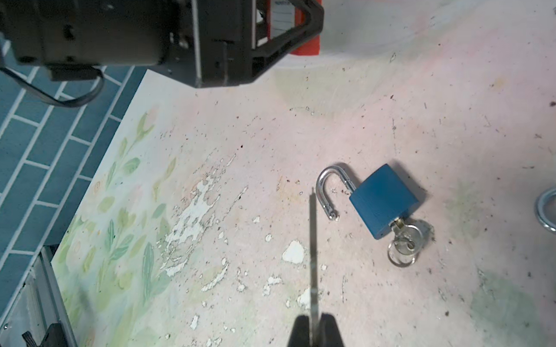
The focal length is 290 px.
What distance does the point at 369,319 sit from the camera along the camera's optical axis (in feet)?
0.625

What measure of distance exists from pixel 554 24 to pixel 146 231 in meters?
0.448

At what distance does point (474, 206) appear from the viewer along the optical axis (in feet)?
0.550

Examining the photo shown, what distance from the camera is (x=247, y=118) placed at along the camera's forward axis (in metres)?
0.340

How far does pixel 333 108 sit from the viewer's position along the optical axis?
0.859 feet

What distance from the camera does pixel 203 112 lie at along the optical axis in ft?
1.331

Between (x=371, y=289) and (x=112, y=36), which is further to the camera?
(x=371, y=289)

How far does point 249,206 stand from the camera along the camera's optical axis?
0.294m

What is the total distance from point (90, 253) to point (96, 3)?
467 millimetres

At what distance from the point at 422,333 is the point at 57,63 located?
220 millimetres

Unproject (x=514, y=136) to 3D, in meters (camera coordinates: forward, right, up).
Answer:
(0.163, 0.145, 0.021)

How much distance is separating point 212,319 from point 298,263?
105mm

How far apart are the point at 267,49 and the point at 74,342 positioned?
471mm

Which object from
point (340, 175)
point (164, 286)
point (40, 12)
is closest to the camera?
point (40, 12)

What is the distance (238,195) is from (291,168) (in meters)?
0.069

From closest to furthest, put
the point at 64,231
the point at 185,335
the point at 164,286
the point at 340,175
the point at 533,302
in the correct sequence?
the point at 533,302 < the point at 340,175 < the point at 185,335 < the point at 164,286 < the point at 64,231

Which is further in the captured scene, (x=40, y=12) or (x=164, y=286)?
(x=164, y=286)

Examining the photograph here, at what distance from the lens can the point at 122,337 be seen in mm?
367

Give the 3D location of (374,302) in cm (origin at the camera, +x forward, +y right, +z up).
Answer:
(19.1, 6.5, -8.0)

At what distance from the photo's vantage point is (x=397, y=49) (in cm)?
23.5

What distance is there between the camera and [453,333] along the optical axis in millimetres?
157

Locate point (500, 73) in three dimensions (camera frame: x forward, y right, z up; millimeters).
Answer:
(178, 149, 63)

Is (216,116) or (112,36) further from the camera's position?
(216,116)
